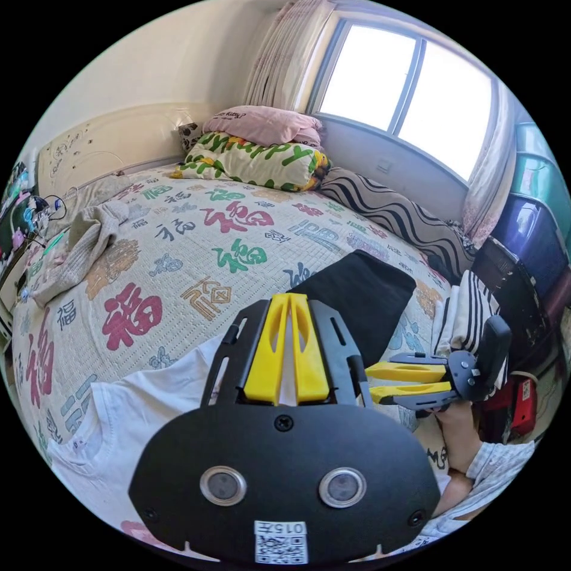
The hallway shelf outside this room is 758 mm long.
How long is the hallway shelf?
758 mm

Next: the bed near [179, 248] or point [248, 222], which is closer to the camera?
In this photo, of the bed near [179, 248] and point [248, 222], the one closer to the camera is the bed near [179, 248].

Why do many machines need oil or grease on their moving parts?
It reduces friction and wear so the parts move smoothly.

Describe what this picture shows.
A fisheye view of a bedroom shows a black and yellow gripper over a bed with a patterned cover, with clothes, pillows and a bright window around it.

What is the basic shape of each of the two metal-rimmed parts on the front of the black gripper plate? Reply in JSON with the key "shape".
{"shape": "circle"}

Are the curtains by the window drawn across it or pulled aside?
The curtains are pulled aside, leaving the window uncovered.

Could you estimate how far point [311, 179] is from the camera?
Relative to the camera, point [311, 179] sits at a depth of 865 mm.

